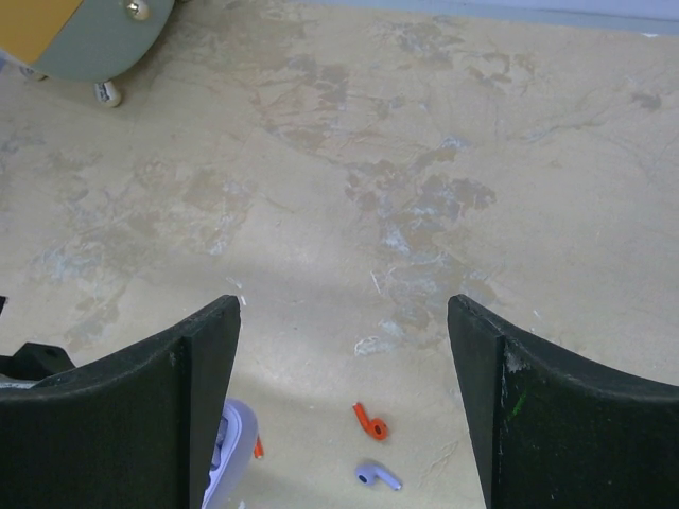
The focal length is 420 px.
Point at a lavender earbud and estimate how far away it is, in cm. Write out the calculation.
Location: (368, 472)
Edge pixels: (355, 470), (398, 479)
Span in pixels = sqrt((398 - 355)^2 + (479 - 470)^2) = 44 px
True span: about 3.1 cm
Distance from the camera = focal length * true span / span in pixels = 420 * 3.1 / 44 = 29.6 cm
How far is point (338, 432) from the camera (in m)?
0.31
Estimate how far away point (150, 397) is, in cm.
8.2
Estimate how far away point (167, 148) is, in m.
0.42
